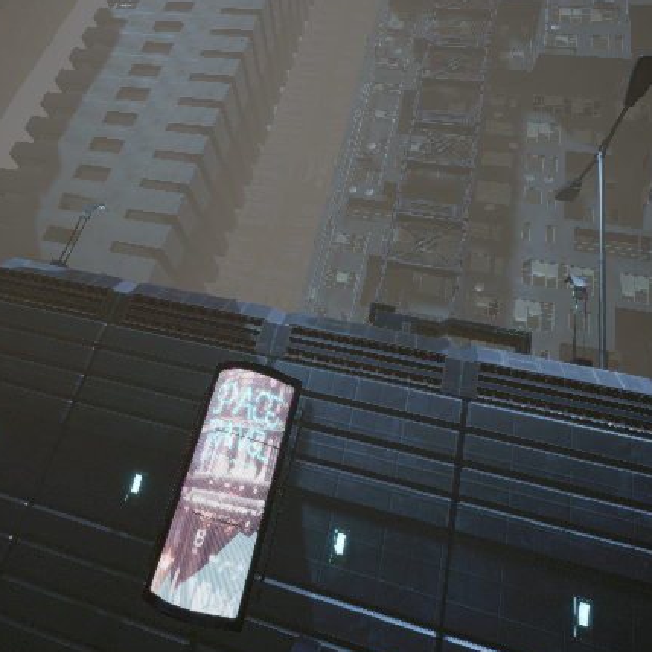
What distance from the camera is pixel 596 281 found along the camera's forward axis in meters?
32.4

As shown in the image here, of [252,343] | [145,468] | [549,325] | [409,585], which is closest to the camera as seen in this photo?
[409,585]

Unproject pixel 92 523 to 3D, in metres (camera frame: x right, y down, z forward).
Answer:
(-6.86, 5.72, 13.88)

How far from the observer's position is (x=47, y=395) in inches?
605

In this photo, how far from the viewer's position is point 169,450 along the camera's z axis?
14574 mm

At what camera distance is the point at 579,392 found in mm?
15398

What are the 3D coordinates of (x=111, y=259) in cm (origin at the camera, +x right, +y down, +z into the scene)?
(-1570, -487, 3390)

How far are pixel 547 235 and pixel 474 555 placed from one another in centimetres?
2582

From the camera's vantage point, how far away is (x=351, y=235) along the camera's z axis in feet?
112

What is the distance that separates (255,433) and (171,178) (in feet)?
92.8

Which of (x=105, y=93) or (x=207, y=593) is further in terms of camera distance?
(x=105, y=93)

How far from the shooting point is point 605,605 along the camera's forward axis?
13152 millimetres

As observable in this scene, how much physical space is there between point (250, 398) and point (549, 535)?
8.81 m

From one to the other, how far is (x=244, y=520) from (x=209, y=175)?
107 ft

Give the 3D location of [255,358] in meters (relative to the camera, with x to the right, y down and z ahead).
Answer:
(-2.36, 1.02, 15.65)

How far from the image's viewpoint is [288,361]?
52.6 ft

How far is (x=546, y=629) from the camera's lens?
42.5 ft

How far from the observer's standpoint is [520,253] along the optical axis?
109 feet

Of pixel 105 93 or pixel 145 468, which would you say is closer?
pixel 145 468

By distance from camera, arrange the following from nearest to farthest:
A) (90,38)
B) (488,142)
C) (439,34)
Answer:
1. (488,142)
2. (439,34)
3. (90,38)

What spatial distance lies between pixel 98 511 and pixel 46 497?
5.80 feet

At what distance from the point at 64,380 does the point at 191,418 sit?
4.65m

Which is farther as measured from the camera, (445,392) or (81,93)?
(81,93)
